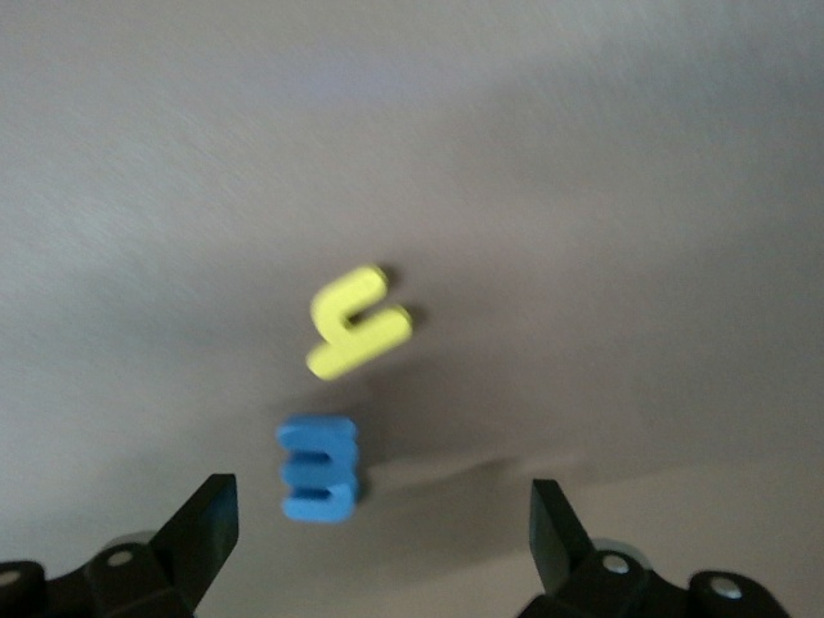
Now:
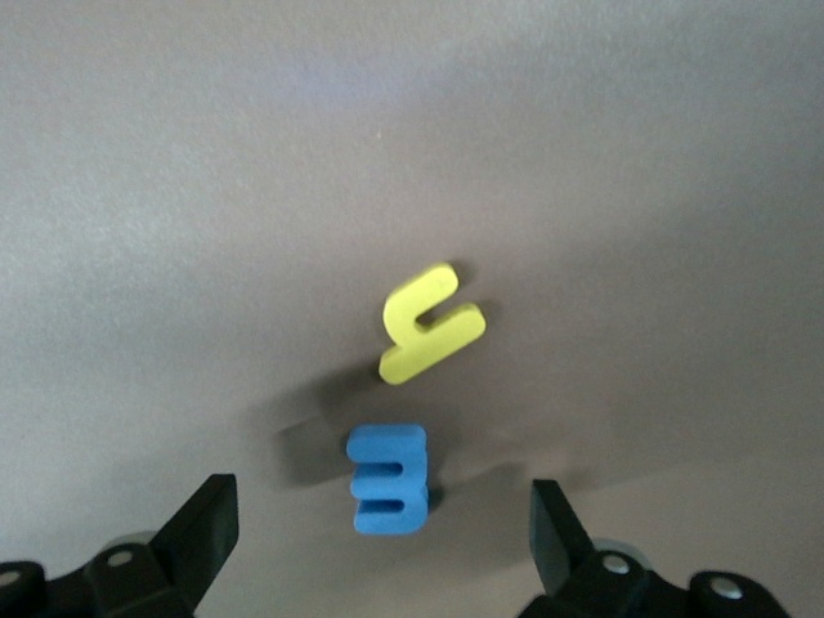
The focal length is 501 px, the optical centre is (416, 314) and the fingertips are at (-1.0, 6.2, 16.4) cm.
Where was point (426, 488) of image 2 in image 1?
[354, 479]
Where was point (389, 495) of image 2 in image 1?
[316, 483]
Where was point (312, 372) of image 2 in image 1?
[252, 363]
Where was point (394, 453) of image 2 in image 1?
[322, 444]
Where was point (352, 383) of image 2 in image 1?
[291, 376]
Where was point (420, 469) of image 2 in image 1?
[348, 460]
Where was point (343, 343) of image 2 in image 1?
[282, 337]
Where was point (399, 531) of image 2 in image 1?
[327, 518]
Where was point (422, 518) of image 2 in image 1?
[350, 507]
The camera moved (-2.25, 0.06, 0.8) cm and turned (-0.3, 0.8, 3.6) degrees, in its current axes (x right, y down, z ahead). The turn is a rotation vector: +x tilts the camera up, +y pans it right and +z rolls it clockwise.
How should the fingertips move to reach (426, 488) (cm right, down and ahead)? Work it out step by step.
In image 1: (354, 479)
Lens distortion: small
With the camera's turn undone = (354, 479) rotated by (0.3, -0.8, -3.6) degrees = (357, 480)
Disparity in x = 357 - 426 = -69 px
Pixels from centre = 357 - 416 = -59 px
Depth = (focal length * move right - pixels from centre * move ahead) / disparity = (501 * (-2.25) - (-59) * 0.8) / (-69) = (-1127.25 - (-47.2)) / (-69) = -1080.05 / (-69) = 15.7 cm
Right of the camera = (x - centre x) * depth / focal length = (426 - 416) * 15.7 / 501 = 0.3 cm
Down from the camera = (y - centre y) * depth / focal length = (488 - 314) * 15.7 / 501 = 5.5 cm
Offset = (right, down, depth) - fingertips = (0.3, 5.5, 15.7) - (-1.0, 6.2, 16.4) = (1.3, -0.7, -0.7) cm
Would closing now pinch that exact spot? yes
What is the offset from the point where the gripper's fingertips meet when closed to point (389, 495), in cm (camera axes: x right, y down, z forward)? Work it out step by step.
In image 1: (316, 483)
Lens distortion: small
With the camera's turn undone = (316, 483) rotated by (0.3, -0.8, -3.6) degrees = (320, 487)
Disparity in x = 320 - 389 = -69 px
Pixels from centre = 320 - 416 = -96 px
Depth = (focal length * move right - pixels from centre * move ahead) / disparity = (501 * (-2.25) - (-96) * 0.8) / (-69) = (-1127.25 - (-76.8)) / (-69) = -1050.45 / (-69) = 15.2 cm
Right of the camera = (x - centre x) * depth / focal length = (389 - 416) * 15.2 / 501 = -0.8 cm
Down from the camera = (y - centre y) * depth / focal length = (495 - 314) * 15.2 / 501 = 5.5 cm
Offset = (right, down, depth) - fingertips = (-0.8, 5.5, 15.2) - (-1.0, 6.2, 16.4) = (0.2, -0.7, -1.2) cm
Would closing now pinch that exact spot? yes
